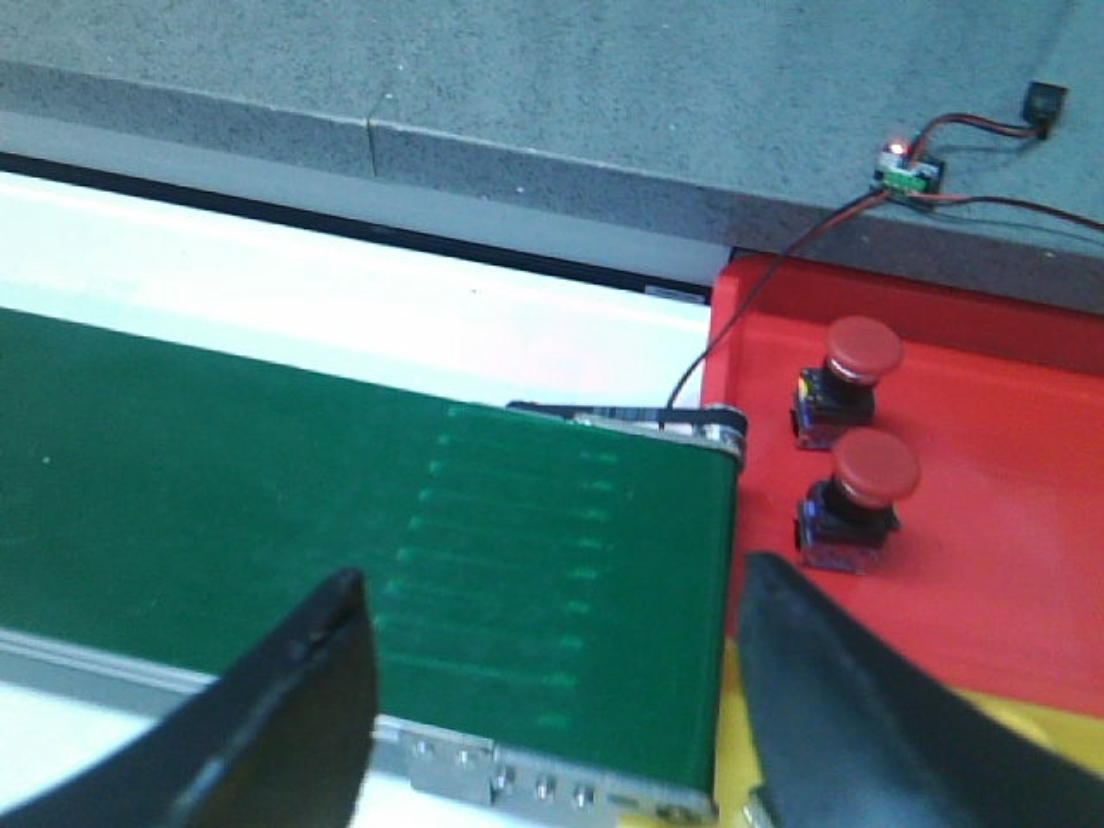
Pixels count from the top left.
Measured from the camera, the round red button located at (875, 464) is fifteen inches away.
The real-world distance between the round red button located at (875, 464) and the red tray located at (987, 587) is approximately four inches.
